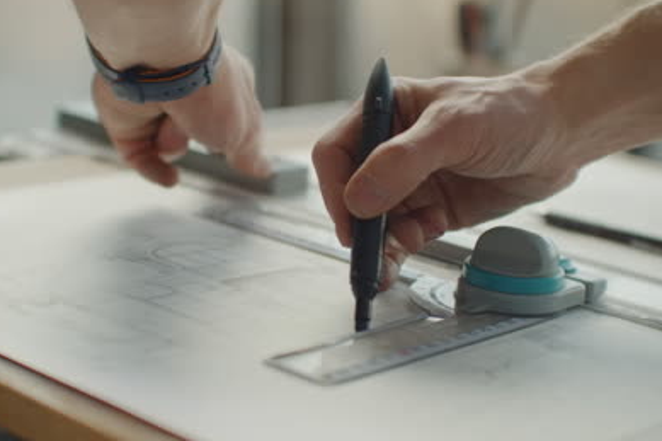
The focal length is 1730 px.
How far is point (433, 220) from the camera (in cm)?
98.5
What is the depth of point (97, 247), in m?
1.02
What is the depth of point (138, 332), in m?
0.87
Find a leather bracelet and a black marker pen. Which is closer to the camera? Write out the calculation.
Leather bracelet: at (159, 79), depth: about 106.7 cm
Black marker pen: at (375, 225), depth: about 89.0 cm
Compare the depths: 89.0 < 106.7
Answer: black marker pen
